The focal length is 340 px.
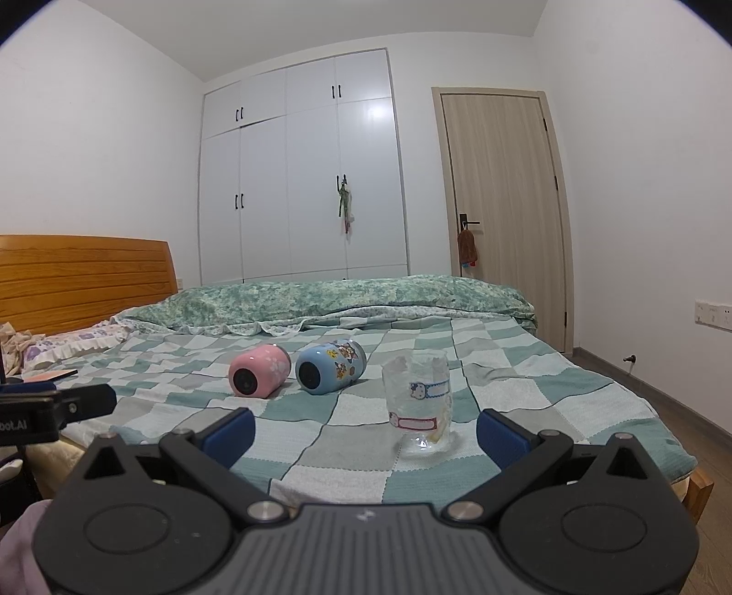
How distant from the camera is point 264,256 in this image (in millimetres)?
2493

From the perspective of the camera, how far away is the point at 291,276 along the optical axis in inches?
97.65

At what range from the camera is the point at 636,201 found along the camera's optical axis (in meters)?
1.26

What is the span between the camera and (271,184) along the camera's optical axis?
2.40 m

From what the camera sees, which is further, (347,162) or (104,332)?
(347,162)

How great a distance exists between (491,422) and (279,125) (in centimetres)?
285.1

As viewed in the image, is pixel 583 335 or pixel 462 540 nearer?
pixel 462 540

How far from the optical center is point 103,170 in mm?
1465

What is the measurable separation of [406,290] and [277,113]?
83.81 inches

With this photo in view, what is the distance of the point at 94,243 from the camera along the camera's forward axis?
4.644ft

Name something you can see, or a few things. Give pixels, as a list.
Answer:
- upright clear cup [419, 403]

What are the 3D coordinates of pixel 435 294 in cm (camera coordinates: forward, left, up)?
(118.9, -23.6, 12.7)

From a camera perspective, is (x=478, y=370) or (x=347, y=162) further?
(x=347, y=162)

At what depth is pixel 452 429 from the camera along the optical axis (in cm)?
36.9

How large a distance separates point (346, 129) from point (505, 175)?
1213 millimetres

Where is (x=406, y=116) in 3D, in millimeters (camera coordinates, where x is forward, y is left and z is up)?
(2147, -279, 1575)

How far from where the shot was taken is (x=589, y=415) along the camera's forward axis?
1.052 feet

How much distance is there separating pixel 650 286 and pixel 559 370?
1377 millimetres
